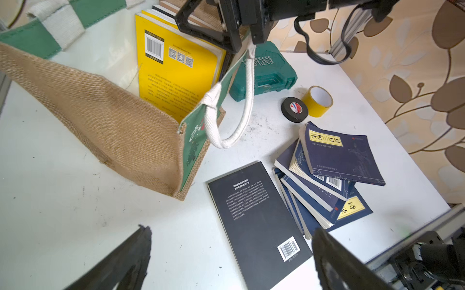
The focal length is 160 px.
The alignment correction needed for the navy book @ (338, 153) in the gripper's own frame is 26.0 cm right and 10.9 cm down.
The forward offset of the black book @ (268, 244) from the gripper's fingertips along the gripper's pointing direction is 14.5 cm.
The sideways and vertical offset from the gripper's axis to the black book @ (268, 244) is 7.5 cm right and 22.8 cm down.
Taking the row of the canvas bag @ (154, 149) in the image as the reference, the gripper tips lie below it.
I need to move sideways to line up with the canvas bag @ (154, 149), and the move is 8.7 cm left.
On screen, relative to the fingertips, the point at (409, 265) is lower.
